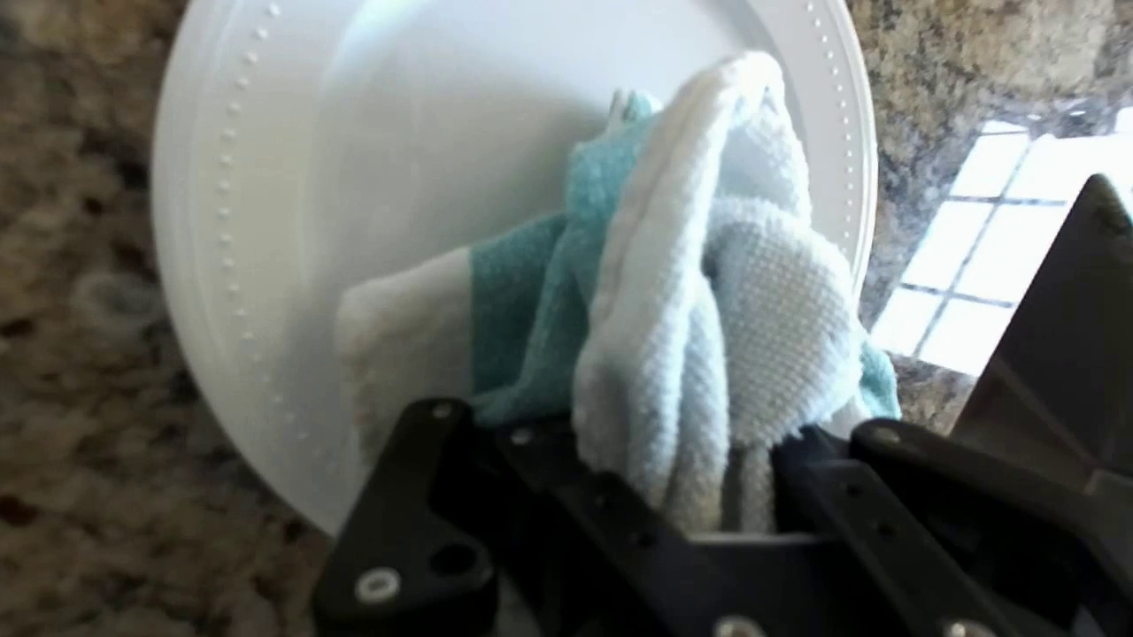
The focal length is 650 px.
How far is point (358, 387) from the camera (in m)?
0.131
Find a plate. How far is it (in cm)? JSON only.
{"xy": [372, 122], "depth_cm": 13.9}
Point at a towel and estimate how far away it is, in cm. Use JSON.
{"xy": [651, 312], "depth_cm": 10.0}
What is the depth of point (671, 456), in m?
0.103
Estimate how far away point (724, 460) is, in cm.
10.6
